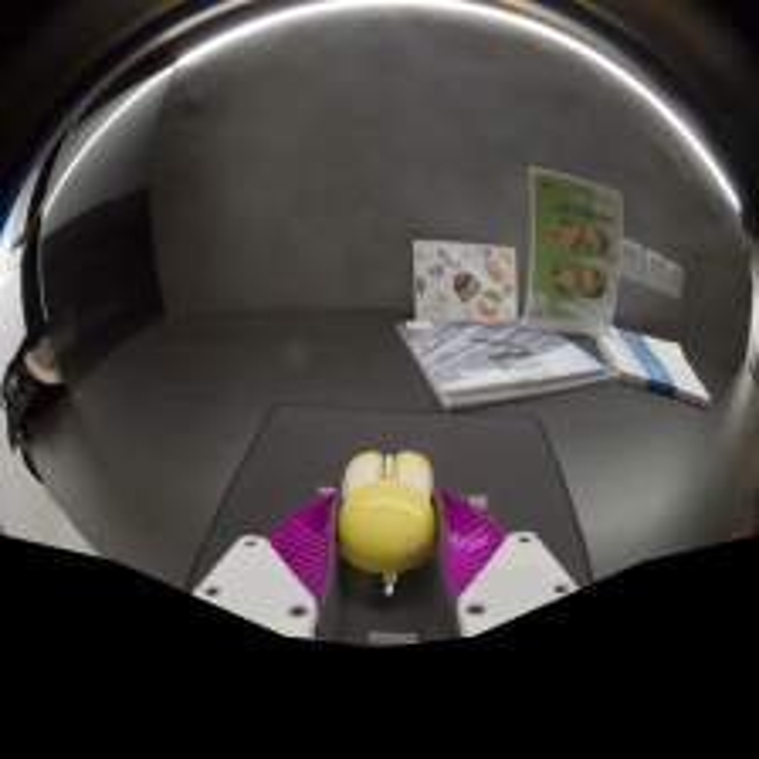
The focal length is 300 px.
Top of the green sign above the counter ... 305 millimeters.
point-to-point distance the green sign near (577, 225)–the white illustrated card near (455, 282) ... 275 millimeters.
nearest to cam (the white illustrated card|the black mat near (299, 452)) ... The black mat.
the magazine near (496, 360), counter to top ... 24 millimeters.
